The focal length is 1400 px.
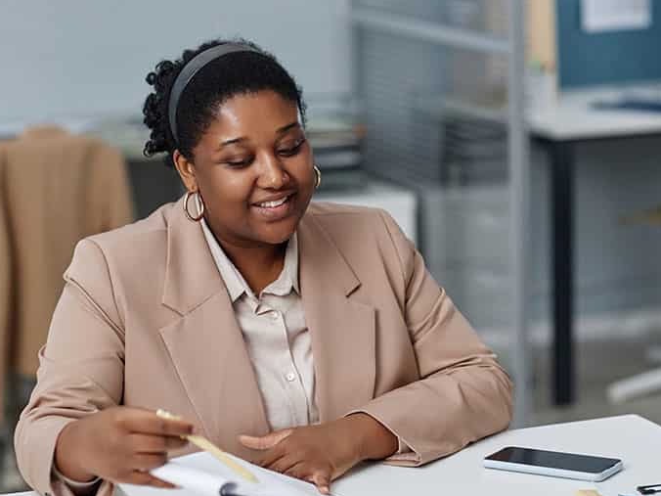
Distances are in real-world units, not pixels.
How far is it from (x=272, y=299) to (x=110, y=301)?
21 centimetres

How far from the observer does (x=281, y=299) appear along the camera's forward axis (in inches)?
68.4

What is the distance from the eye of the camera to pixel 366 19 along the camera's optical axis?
4193mm

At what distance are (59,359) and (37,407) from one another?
0.07 metres

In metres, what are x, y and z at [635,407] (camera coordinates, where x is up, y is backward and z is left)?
(-0.45, -3.90, -0.85)

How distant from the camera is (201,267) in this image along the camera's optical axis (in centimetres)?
169

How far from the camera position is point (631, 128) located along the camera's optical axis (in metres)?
3.84

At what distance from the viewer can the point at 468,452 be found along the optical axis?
1.64 m

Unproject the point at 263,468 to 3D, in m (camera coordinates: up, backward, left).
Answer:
(-0.23, -1.50, 0.07)

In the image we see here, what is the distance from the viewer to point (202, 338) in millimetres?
1655

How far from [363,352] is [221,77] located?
374 mm

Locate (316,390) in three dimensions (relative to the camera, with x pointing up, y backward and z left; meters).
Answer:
(-0.17, -1.71, 0.02)

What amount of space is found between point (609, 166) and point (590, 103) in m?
0.47

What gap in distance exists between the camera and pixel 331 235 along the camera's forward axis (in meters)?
1.80

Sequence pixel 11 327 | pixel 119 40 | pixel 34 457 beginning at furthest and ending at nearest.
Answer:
pixel 119 40 > pixel 11 327 > pixel 34 457

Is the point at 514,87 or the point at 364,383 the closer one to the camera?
the point at 364,383

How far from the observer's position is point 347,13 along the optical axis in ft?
14.2

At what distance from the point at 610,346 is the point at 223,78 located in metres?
3.16

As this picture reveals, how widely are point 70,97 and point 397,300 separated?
2563 millimetres

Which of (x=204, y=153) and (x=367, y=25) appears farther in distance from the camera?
(x=367, y=25)

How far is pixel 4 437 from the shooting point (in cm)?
380

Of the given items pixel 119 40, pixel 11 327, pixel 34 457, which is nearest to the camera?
pixel 34 457

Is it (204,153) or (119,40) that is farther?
(119,40)
